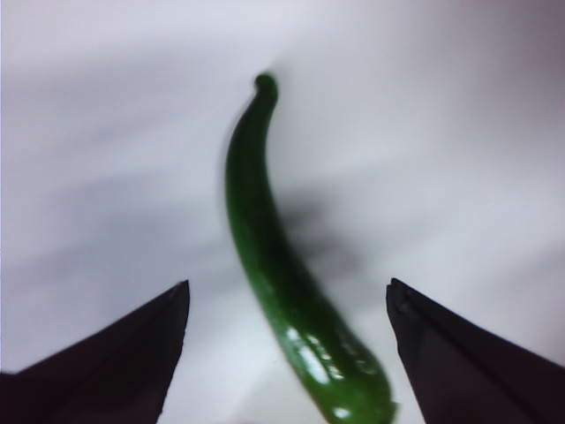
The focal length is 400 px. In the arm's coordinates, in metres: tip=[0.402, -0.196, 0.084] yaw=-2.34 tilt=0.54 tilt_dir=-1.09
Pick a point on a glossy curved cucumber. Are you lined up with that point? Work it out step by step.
Glossy curved cucumber: pixel (282, 274)
Going straight down, the gripper lands at: (275, 289)
Gap right in the image ≈ 0.003 m
Gap up in the image ≈ 0.006 m
Image right, in the arm's axes = (cos(yaw), sin(yaw)) = (cos(-2.34), sin(-2.34)) = (-0.696, -0.718)
Image up, in the arm's axes = (-sin(yaw), cos(yaw)) = (0.718, -0.696)
Move = gap right × image right + gap up × image up = 0.003 × (-0.696, -0.718) + 0.006 × (0.718, -0.696) = (0.002, -0.006) m
Target = tip + move = (0.402, -0.196) + (0.002, -0.006) = (0.404, -0.202) m
Length of the move = √(0.002² + (-0.006)²) = 0.006 m
Lined up (within 0.02 m)? 0.006 < 0.02, so yes
